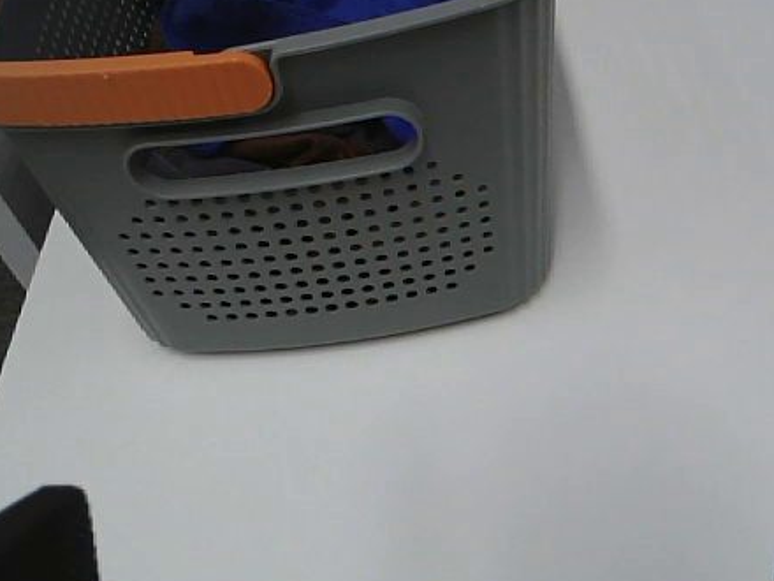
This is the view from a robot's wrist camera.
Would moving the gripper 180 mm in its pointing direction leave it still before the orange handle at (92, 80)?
yes
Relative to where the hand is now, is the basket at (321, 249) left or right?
left
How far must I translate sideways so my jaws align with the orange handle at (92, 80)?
My estimate is 122 mm to the left.
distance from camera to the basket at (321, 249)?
It's about 401 mm away.
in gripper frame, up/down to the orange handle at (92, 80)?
40 mm up relative to the gripper axis.
